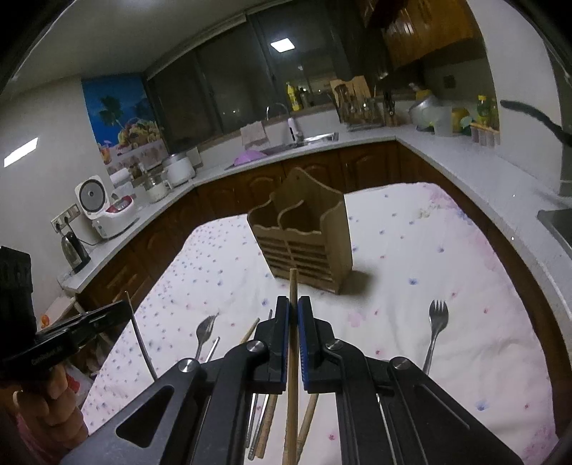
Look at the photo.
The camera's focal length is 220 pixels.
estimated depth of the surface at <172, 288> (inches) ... 19.2
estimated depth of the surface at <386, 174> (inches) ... 47.1
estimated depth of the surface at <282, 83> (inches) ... 61.3
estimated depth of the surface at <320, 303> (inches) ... 13.1
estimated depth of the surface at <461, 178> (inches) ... 16.6
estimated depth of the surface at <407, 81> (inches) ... 50.0
